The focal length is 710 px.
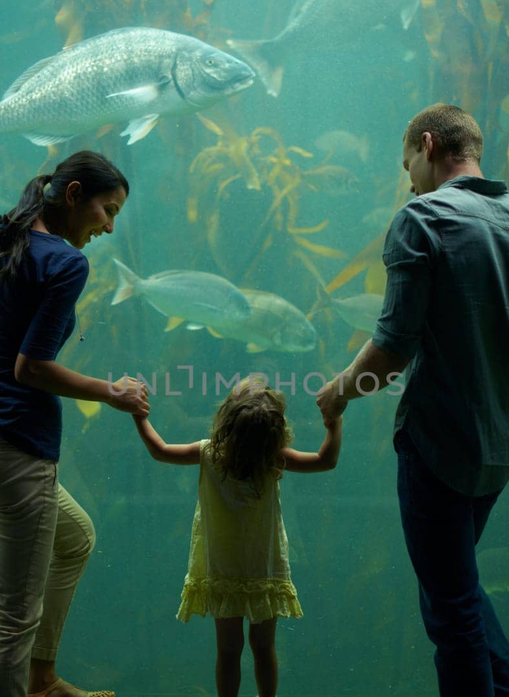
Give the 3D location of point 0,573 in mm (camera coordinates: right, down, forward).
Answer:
(-640, 566, 1767)

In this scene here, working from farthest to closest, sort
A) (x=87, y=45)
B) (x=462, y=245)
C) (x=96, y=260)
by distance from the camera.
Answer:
(x=96, y=260) → (x=87, y=45) → (x=462, y=245)

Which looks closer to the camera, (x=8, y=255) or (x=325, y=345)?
(x=8, y=255)

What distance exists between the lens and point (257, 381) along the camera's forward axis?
6.73 feet

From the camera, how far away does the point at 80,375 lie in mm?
1699

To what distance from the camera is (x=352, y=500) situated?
5674 millimetres

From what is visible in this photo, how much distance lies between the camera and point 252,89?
588 centimetres

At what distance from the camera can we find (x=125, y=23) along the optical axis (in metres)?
5.13

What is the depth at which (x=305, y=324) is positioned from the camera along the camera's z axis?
4230 mm

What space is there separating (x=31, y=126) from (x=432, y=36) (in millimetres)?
3152

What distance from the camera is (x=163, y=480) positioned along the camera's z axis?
246 inches

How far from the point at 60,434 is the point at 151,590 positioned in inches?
156

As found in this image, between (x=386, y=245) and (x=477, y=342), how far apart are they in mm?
324

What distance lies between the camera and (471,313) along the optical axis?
1.72 metres

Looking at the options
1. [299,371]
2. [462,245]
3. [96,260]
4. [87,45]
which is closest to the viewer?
[462,245]

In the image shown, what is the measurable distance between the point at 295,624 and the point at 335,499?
42.2 inches

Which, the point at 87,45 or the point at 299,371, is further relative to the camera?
the point at 299,371

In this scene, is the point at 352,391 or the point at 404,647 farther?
the point at 404,647

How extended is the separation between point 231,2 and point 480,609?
5.48m

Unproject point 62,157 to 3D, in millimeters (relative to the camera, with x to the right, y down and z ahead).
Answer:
(-1436, -1419, 5384)

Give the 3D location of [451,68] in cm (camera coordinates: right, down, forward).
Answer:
(136, -193, 501)

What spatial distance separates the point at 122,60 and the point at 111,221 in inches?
65.1

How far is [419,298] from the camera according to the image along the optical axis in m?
1.68
